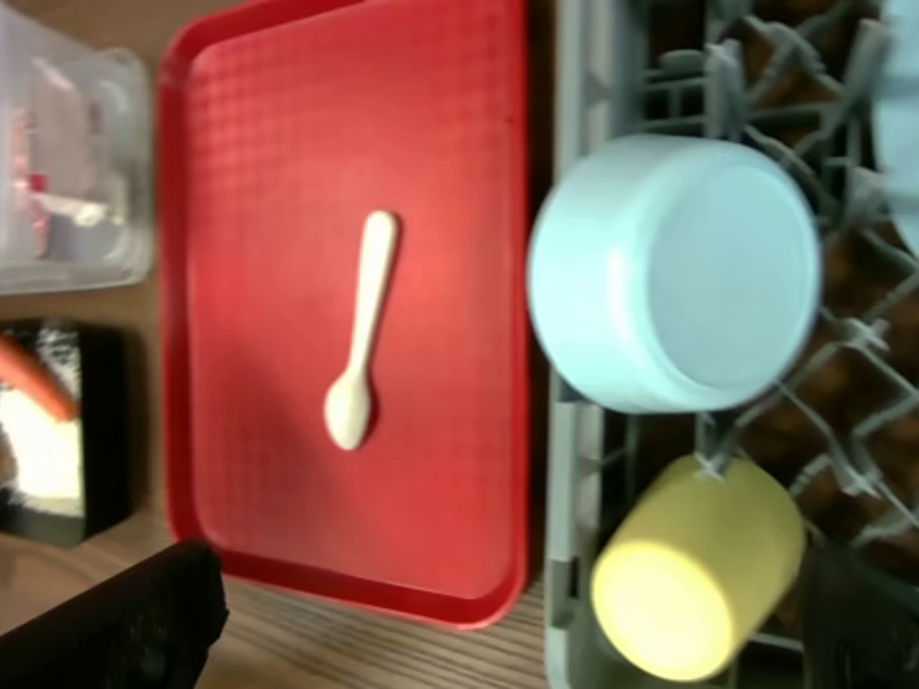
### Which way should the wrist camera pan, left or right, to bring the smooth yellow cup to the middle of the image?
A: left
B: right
B

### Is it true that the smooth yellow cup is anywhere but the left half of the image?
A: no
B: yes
B

